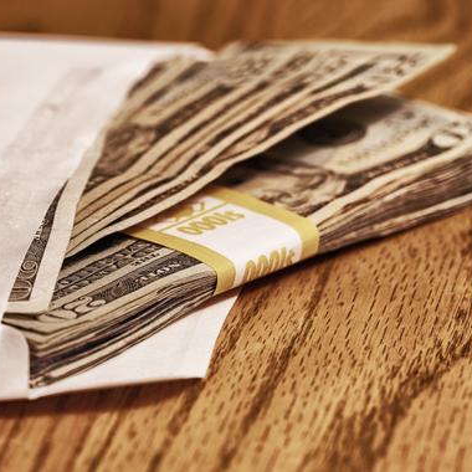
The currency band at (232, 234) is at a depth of 14.4 inches.
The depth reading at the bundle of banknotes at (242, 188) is 15.3 inches.
